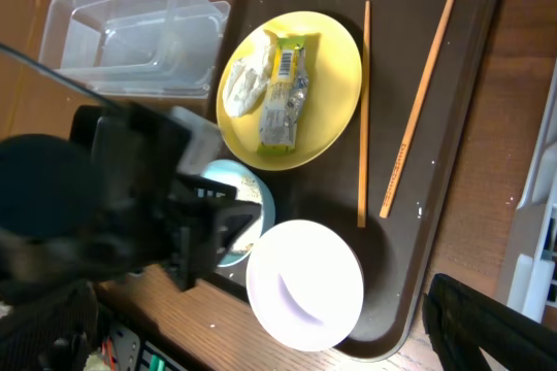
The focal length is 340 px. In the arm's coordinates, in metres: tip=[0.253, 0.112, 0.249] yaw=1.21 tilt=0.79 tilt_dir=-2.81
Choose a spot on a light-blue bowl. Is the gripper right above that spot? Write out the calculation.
Light-blue bowl: at (224, 171)
Spot straight below the gripper: (406, 258)
Offset right in the image ≈ -0.192 m
Offset up in the image ≈ 0.095 m
Image right, in the arm's axes = (cos(yaw), sin(yaw)) = (cos(1.21), sin(1.21)) = (0.353, 0.936)
Image up, in the arm's axes = (-sin(yaw), cos(yaw)) = (-0.936, 0.353)
Move = offset right * image right + offset up * image up = -0.192 * (0.353, 0.936) + 0.095 * (-0.936, 0.353) = (-0.157, -0.146) m
Target = tip + move = (0.253, 0.112) + (-0.157, -0.146) = (0.096, -0.034) m
Distance to move = sqrt((-0.157)^2 + (-0.146)^2) = 0.214 m
Lined up (within 0.02 m)? 0.214 >= 0.02, so no
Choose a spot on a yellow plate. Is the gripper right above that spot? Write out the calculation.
Yellow plate: at (332, 52)
Spot straight below the gripper: (406, 258)
Offset right in the image ≈ -0.059 m
Offset up in the image ≈ 0.216 m
Image right, in the arm's axes = (cos(yaw), sin(yaw)) = (cos(1.21), sin(1.21)) = (0.353, 0.936)
Image up, in the arm's axes = (-sin(yaw), cos(yaw)) = (-0.936, 0.353)
Move = offset right * image right + offset up * image up = -0.059 * (0.353, 0.936) + 0.216 * (-0.936, 0.353) = (-0.223, 0.021) m
Target = tip + move = (0.253, 0.112) + (-0.223, 0.021) = (0.030, 0.133) m
Distance to move = sqrt((-0.223)^2 + 0.021^2) = 0.224 m
Lined up (within 0.02 m)? 0.224 >= 0.02, so no
